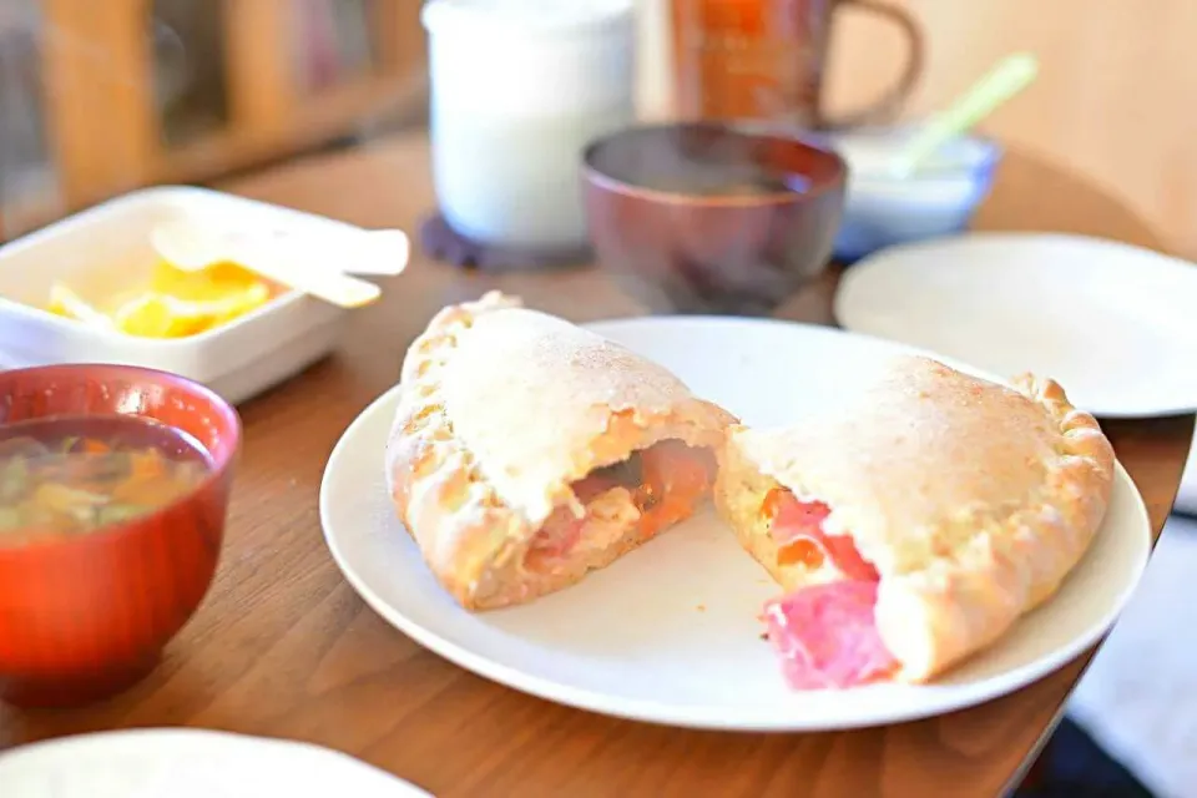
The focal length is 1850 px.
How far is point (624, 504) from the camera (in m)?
0.610
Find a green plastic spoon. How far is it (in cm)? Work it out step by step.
Position in the image: (968, 110)
Edges: (892, 171), (1034, 56)
Size in pixels = √((1034 - 892)² + (171 - 56)²) = 183 px
True size ≈ 9.2 cm
Depth = focal length × true size / size in pixels = 1850 × 9.2 / 183 = 93.0 cm
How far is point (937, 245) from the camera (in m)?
0.860
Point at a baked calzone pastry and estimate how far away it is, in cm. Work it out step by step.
Position in the image: (913, 518)
Edges: (774, 574), (1107, 443)
Size in pixels = √((1107 - 774)² + (574 - 443)²) = 358 px
True size ≈ 11.2 cm
Depth = focal length × true size / size in pixels = 1850 × 11.2 / 358 = 57.9 cm
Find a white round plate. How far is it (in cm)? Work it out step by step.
Position in the image: (695, 566)
Edges: (333, 554), (1131, 585)
Size in pixels = √((1131 - 333)² + (585 - 554)²) = 799 px
True size ≈ 24.7 cm
Depth = focal length × true size / size in pixels = 1850 × 24.7 / 799 = 57.2 cm
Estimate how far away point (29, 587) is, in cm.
50.3
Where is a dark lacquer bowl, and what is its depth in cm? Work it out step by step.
Position in the image: (712, 215)
Edges: (587, 207), (839, 220)
Size in pixels = √((839 - 587)² + (220 - 207)²) = 252 px
True size ≈ 10.4 cm
Depth = focal length × true size / size in pixels = 1850 × 10.4 / 252 = 76.3 cm
